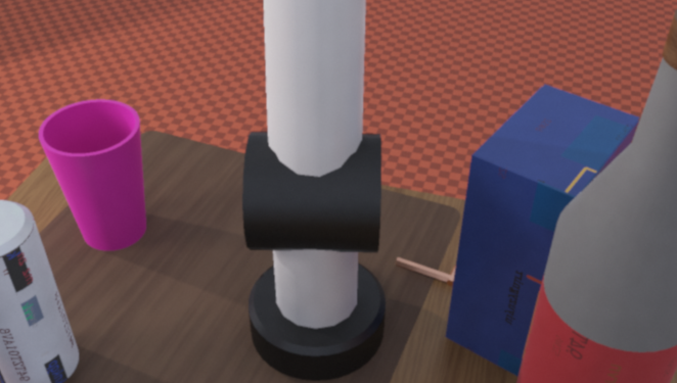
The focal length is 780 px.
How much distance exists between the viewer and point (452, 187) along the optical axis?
65.65 inches

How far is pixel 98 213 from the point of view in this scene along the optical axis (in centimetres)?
59.6

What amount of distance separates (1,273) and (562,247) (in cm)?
31.0

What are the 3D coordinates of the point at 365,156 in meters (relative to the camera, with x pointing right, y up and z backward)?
(0.016, 0.020, -0.451)

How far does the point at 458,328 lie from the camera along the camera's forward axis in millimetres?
545

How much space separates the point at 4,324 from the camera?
46.9 cm

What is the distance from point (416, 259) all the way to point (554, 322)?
0.24m

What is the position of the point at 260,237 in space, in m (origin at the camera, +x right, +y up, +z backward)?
(-0.046, -0.027, -0.458)

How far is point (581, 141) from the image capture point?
46.3 centimetres

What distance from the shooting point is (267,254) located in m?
0.62

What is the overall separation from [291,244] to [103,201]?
19.5 centimetres

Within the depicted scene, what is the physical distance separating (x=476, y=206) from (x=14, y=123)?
162.2cm

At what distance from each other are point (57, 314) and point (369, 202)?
21.7 centimetres

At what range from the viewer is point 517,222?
0.46 meters

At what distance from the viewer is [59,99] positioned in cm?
192.3

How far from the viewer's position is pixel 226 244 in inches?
24.94

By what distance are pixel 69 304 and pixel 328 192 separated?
0.835 ft

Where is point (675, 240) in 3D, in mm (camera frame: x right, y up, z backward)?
(144, -21, -332)
